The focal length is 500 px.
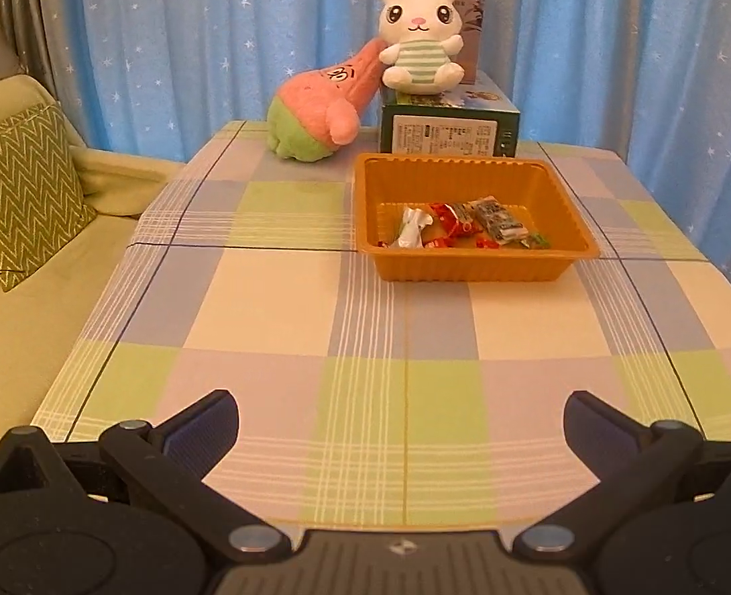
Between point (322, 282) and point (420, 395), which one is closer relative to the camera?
point (420, 395)

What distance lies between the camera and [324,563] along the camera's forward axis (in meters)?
0.057

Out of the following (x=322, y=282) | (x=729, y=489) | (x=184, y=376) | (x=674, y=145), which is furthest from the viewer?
(x=674, y=145)

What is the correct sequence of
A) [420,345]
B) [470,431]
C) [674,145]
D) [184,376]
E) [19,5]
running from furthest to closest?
[19,5] > [674,145] > [420,345] > [184,376] > [470,431]

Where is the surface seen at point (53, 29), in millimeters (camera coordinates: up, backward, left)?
(768, -1110, 943)

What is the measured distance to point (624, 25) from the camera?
744 millimetres

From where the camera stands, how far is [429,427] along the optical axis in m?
0.417

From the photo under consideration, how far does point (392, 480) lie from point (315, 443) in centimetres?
7.1

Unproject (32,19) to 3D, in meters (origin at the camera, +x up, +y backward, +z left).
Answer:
(0.813, -1.086, 1.031)

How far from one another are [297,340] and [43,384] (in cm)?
67.4

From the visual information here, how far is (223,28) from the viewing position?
1040mm

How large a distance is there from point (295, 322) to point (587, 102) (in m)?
0.802

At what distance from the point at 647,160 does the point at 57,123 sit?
58.70 inches

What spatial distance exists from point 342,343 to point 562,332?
0.234m

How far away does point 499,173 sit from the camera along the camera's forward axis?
0.659 metres

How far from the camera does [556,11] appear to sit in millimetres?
842

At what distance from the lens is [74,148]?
125.5 cm

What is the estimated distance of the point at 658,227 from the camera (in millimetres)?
677

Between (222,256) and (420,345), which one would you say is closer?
(420,345)

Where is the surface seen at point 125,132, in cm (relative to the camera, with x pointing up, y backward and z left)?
(48.4, -133.0, 73.2)

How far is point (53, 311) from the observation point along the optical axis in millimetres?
978

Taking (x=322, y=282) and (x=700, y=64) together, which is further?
(x=700, y=64)

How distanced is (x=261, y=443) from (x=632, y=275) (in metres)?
0.492
